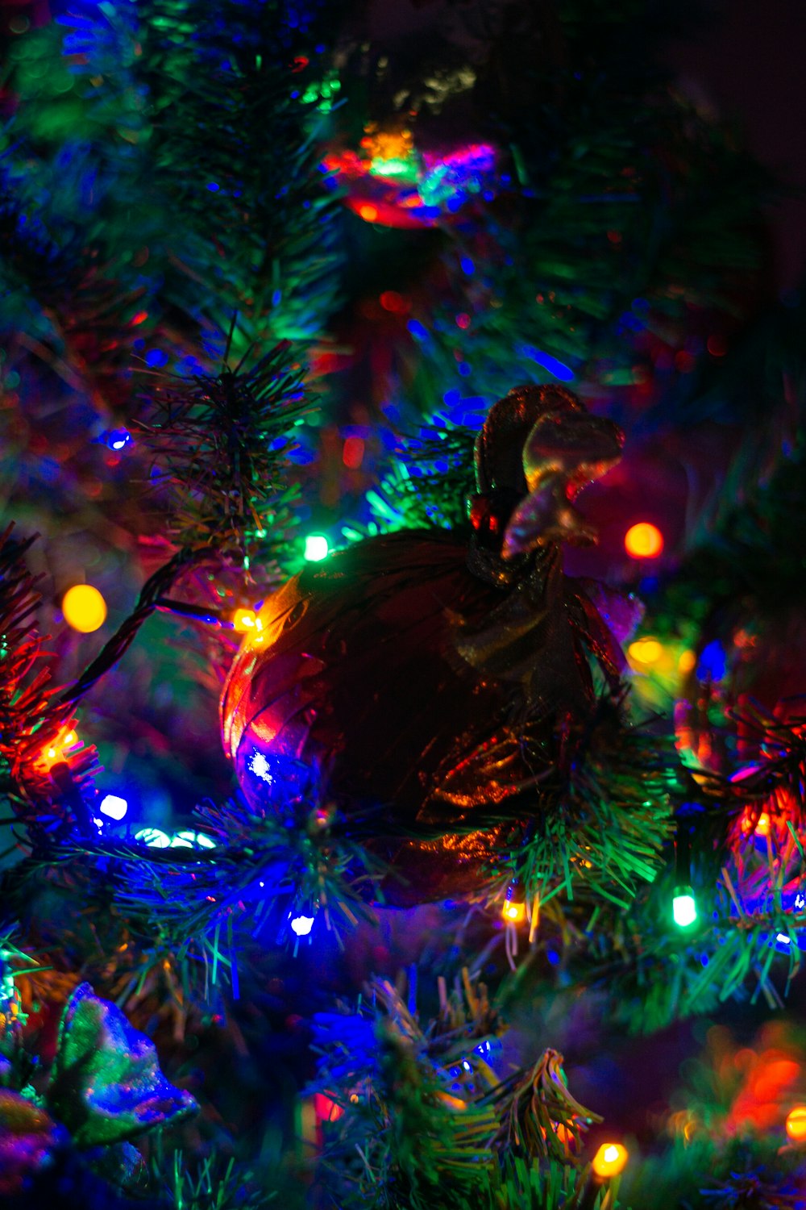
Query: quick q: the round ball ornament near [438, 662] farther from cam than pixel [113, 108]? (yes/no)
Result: no
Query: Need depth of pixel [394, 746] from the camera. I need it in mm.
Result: 232 mm
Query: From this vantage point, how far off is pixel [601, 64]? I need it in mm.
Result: 294 mm
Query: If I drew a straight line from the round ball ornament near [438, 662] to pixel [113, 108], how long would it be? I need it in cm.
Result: 19.4 cm
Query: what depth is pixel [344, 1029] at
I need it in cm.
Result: 28.0 cm
